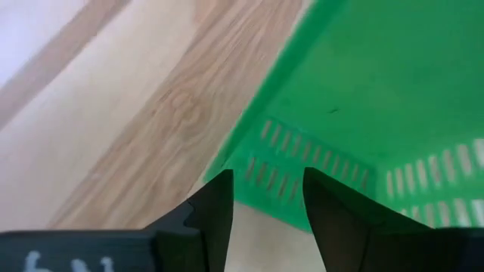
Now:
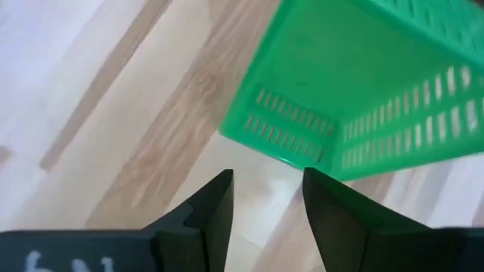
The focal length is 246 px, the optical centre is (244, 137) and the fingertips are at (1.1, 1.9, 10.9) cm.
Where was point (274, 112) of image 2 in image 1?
[286, 154]
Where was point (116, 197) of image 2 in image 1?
out of view
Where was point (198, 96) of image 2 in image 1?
[172, 126]
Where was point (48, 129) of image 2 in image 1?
out of view
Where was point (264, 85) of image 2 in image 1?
[274, 113]
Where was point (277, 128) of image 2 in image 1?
[291, 177]
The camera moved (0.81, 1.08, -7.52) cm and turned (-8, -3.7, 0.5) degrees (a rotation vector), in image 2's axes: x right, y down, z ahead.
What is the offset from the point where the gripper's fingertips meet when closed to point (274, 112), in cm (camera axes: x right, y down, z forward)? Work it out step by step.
In image 1: (286, 154)
Lens distortion: small
Without the rotation = (286, 154) rotated by (8, 3.7, -0.5) degrees = (303, 119)
Shift in x = 303 - 274 = 29 px
Pixels from centre = 303 - 244 = 59 px
Depth = (focal length * move right - pixels from centre * move ahead) / shift = (246 * 0.81 - 59 * (-7.52)) / 29 = (199.26 - (-443.68)) / 29 = 642.94 / 29 = 22.2 cm
Right of the camera = (x - centre x) * depth / focal length = (274 - 244) * 22.2 / 246 = 2.7 cm
Down from the camera = (y - centre y) * depth / focal length = (112 - 137) * 22.2 / 246 = -2.3 cm
From the fingertips = (right, down, depth) - fingertips = (2.7, -2.3, 22.2) - (1.1, 1.9, 10.9) = (1.6, -4.2, 11.3) cm
Between the fingers? no
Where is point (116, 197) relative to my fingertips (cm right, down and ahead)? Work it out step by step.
In image 1: out of view, so can't triangulate
Depth: about 19.3 cm
Right of the camera = (x - centre x) * depth / focal length = (116 - 244) * 19.3 / 246 = -10.0 cm
Down from the camera = (y - centre y) * depth / focal length = (197 - 137) * 19.3 / 246 = 4.7 cm
From the fingertips = (right, down, depth) - fingertips = (-10.0, 4.7, 19.3) - (1.1, 1.9, 10.9) = (-11.1, 2.8, 8.4) cm
Between the fingers? no
